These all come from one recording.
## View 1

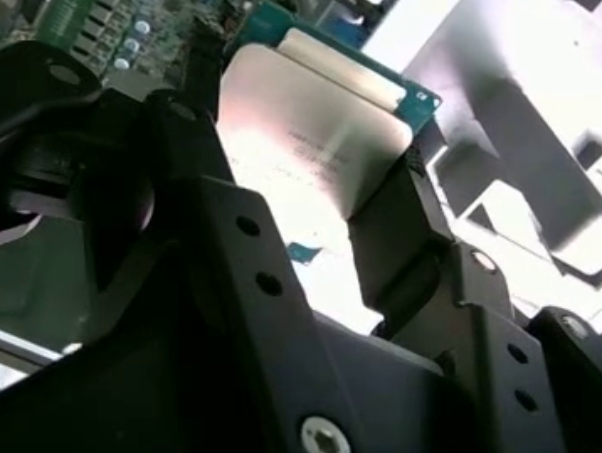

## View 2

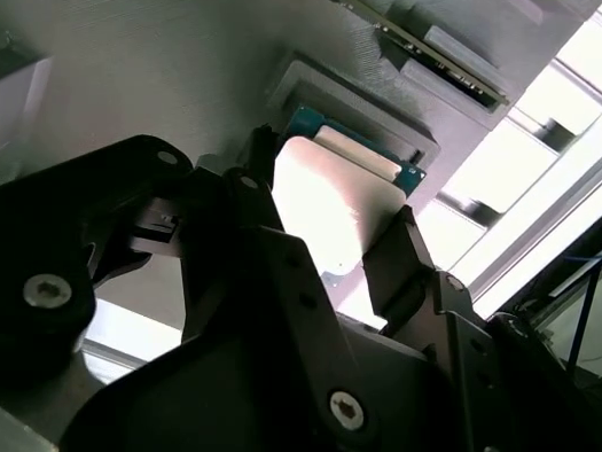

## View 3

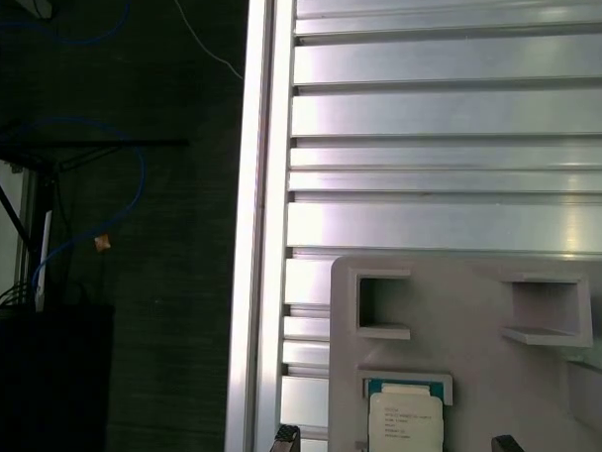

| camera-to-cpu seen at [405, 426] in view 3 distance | 236 millimeters |
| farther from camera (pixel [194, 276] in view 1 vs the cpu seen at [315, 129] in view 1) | the cpu seen at [315, 129] in view 1 |
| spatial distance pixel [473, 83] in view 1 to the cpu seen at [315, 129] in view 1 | 296 millimeters |
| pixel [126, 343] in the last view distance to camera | 1128 millimeters |
